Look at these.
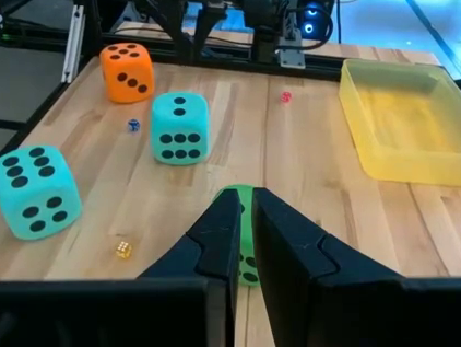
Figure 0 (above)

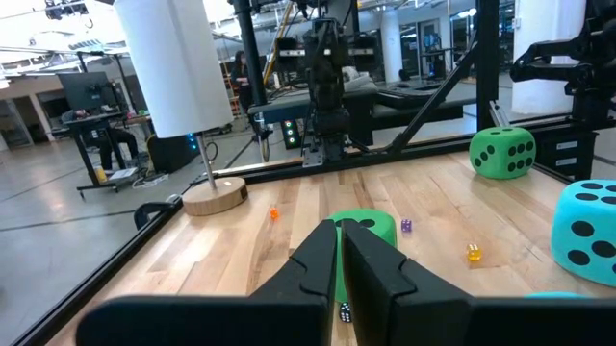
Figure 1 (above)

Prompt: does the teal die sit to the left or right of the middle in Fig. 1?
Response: right

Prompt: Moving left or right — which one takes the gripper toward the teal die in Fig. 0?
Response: left

